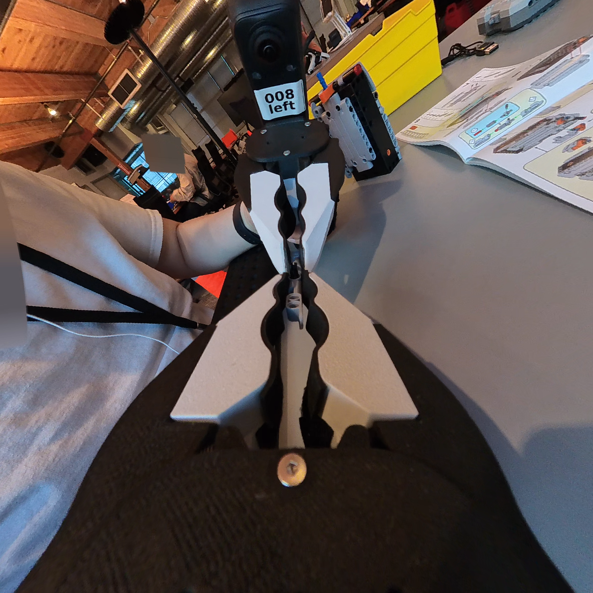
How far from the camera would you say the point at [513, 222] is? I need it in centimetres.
16.3 centimetres

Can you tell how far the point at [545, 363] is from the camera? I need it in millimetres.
109 millimetres

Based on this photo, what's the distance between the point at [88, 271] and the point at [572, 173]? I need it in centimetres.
41.3 centimetres

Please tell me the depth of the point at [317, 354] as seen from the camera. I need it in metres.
0.082 metres

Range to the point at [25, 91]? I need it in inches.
144.0 inches

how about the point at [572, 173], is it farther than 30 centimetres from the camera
no

